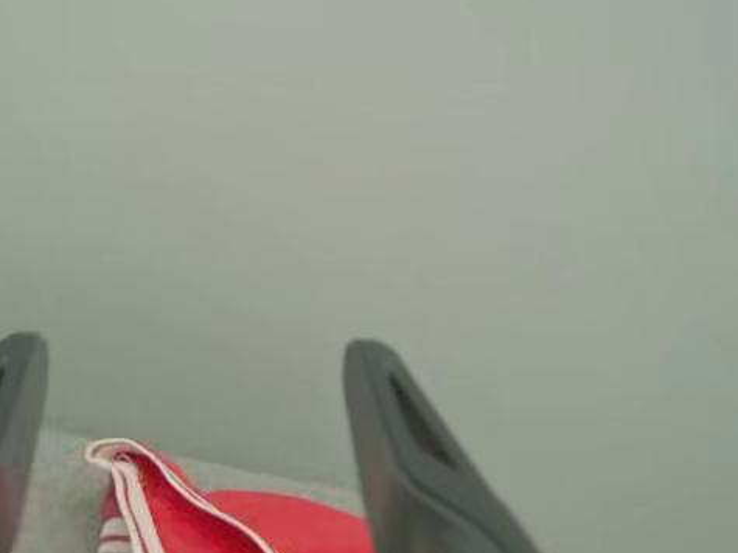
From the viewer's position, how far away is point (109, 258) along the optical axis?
1.770 feet

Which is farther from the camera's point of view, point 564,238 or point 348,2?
point 564,238

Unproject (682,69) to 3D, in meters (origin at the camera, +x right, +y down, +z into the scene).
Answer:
(0.194, -0.131, 0.537)

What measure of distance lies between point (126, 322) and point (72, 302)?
0.147ft

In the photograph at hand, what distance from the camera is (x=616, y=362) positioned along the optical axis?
642 millimetres

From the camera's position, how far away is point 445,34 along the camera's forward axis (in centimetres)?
50.3

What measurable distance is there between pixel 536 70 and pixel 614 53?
1.88 inches

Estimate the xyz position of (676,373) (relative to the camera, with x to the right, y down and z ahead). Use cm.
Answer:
(23.7, 7.7, 65.3)

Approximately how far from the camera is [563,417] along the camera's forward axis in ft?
2.174

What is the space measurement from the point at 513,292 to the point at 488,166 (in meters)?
0.104

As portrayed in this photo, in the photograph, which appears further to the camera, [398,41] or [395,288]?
[395,288]

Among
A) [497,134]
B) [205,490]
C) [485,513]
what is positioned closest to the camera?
[485,513]

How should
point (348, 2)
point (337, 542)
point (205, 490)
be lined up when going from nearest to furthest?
1. point (337, 542)
2. point (205, 490)
3. point (348, 2)

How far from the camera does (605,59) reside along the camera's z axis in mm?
526

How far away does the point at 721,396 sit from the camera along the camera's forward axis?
66.8 cm

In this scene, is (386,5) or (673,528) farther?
(673,528)

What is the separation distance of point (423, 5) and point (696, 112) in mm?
197

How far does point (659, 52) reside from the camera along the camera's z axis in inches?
20.81

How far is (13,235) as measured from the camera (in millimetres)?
520

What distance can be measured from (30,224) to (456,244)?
310mm

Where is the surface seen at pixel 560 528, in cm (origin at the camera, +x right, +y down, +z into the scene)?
(17.0, 22.9, 72.5)

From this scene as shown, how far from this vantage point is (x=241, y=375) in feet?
1.981

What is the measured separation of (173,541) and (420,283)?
362 millimetres
